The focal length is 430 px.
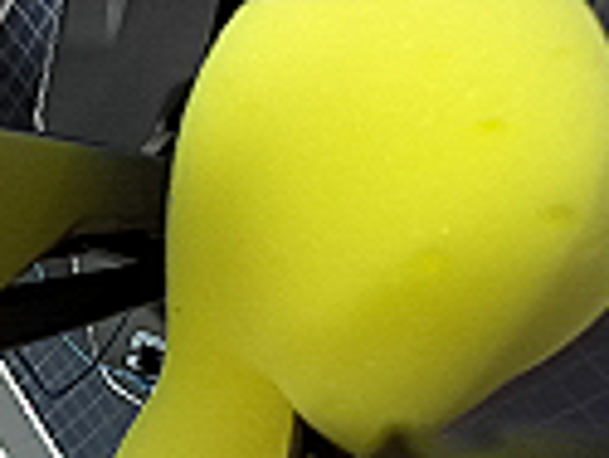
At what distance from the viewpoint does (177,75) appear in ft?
1.49

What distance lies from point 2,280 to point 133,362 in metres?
0.38

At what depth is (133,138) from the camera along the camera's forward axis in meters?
0.47

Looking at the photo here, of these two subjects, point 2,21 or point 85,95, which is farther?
point 2,21

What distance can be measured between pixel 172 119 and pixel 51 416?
3.061 ft

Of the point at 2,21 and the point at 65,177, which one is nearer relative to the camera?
the point at 65,177

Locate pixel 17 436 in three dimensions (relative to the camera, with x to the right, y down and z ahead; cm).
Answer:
(-67.2, 48.6, 93.0)

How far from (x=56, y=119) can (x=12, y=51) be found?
0.62m

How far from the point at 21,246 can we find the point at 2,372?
116.4cm

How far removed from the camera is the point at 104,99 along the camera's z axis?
1.595 ft

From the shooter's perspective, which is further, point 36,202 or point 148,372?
point 148,372

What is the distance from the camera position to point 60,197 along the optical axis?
0.408 feet

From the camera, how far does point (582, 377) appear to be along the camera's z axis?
0.56 m

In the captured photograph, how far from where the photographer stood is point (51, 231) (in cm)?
12.5

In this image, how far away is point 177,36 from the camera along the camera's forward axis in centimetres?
45.7

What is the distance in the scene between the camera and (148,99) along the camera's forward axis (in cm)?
46.4

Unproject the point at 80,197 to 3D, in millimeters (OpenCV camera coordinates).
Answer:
(-72, -10, 131)

